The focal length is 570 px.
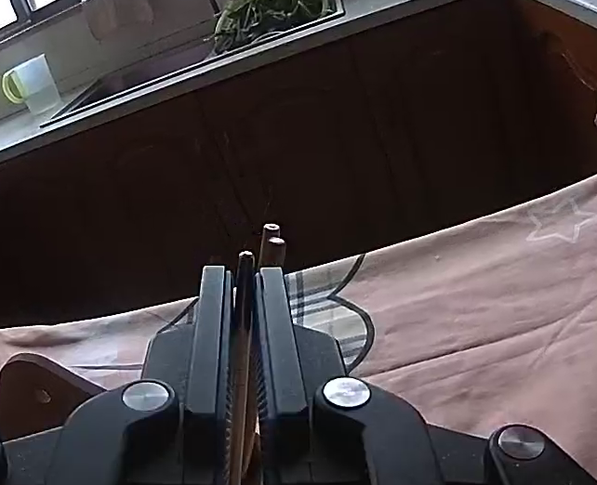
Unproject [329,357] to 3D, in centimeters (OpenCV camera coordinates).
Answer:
(0.6, 2.0, 9.8)

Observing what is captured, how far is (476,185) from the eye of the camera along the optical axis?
1.287 meters

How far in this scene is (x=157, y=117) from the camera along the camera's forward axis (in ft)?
4.030

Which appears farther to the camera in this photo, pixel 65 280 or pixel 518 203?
pixel 65 280

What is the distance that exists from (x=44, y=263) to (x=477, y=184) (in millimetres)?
1134

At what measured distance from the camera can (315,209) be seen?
134.8 centimetres

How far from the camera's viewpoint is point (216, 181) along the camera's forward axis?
1.314m

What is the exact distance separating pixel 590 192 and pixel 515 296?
132 millimetres

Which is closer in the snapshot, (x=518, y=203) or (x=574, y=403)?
(x=574, y=403)

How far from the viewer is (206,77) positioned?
1.177 meters

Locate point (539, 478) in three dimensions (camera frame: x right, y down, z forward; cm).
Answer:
(3.2, 3.3, 6.7)

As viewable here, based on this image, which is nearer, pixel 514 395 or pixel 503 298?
pixel 514 395

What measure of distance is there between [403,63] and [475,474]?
116.1cm

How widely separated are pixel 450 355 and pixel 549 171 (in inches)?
36.45

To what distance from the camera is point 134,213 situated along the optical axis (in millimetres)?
1365

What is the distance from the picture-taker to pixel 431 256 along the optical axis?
0.455m

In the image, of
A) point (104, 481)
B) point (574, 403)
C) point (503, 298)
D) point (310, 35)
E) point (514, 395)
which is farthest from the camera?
point (310, 35)

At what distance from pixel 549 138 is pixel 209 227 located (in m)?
0.807

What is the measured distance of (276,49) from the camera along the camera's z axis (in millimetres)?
1137

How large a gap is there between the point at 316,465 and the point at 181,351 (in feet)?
0.106

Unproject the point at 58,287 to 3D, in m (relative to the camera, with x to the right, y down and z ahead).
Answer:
(-0.660, 0.143, 1.497)

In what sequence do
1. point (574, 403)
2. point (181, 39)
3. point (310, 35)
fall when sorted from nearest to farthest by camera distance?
point (574, 403), point (310, 35), point (181, 39)

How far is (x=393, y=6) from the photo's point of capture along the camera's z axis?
1087 millimetres
